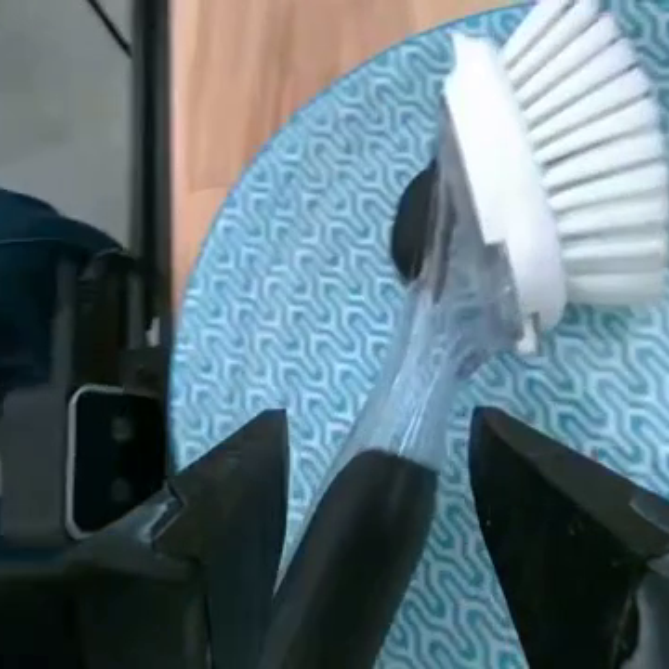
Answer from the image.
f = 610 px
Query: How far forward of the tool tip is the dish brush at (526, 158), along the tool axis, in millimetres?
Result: 49 millimetres
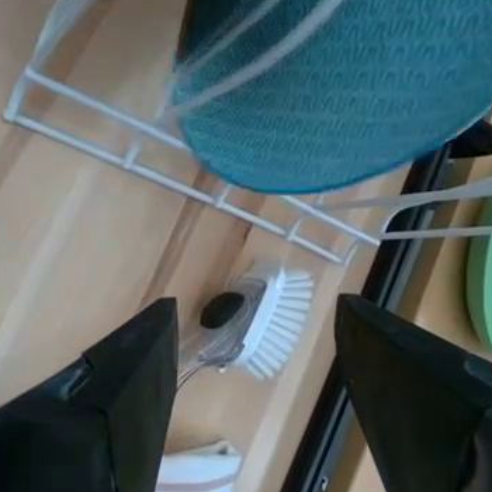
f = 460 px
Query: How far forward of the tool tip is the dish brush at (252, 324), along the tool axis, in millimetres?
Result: 178 millimetres
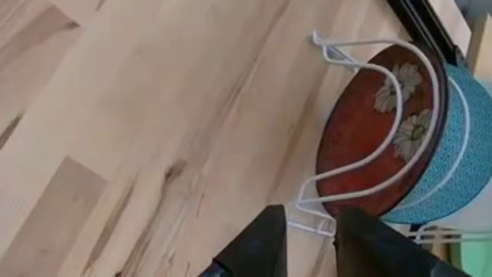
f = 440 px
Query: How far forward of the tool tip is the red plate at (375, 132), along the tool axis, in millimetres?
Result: 381 millimetres
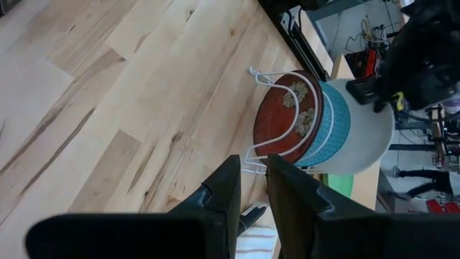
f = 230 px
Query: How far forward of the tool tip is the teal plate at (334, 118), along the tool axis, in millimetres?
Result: 379 millimetres
